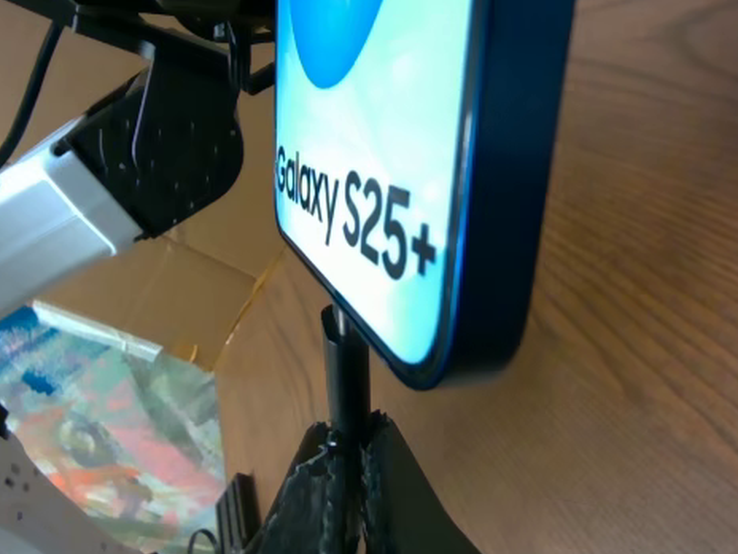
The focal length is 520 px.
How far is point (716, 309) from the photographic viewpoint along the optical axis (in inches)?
12.03

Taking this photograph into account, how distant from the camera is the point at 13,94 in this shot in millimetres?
739

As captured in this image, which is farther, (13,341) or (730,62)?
(13,341)

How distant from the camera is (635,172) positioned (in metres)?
0.392

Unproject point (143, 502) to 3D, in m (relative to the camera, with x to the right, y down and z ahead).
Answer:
(-0.484, 0.483, 1.077)

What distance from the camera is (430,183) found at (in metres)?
0.045

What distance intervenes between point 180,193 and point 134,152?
0.025m

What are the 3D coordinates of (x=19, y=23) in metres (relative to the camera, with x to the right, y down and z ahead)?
(-0.509, -0.370, 0.712)

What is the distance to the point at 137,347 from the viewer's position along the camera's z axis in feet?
3.118

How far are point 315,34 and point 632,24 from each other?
1.624 ft

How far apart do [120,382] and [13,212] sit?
86.3 centimetres

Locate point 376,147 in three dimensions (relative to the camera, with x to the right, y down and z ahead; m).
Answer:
(0.001, -0.014, 0.054)

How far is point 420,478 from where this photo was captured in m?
0.071

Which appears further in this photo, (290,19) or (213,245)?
(213,245)

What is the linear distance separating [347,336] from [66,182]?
7.06 inches

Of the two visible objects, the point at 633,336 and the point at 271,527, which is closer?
the point at 271,527

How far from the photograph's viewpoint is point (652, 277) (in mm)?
345

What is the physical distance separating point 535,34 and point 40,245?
24.0 cm

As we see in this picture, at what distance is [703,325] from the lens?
12.10 inches

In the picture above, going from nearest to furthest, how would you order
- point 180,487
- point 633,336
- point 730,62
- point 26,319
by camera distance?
point 633,336
point 730,62
point 26,319
point 180,487

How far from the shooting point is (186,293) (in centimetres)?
93.7

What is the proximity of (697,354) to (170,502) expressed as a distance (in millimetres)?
1100

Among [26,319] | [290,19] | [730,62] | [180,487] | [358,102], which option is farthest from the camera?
[180,487]
